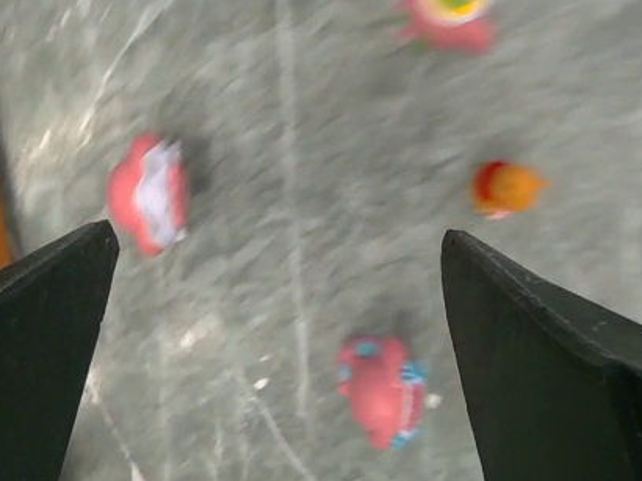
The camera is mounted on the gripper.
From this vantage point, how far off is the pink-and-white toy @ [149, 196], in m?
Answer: 0.280 metres
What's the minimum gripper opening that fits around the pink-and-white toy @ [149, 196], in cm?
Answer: 3.7 centimetres
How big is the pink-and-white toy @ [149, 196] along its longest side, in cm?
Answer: 5.7 centimetres
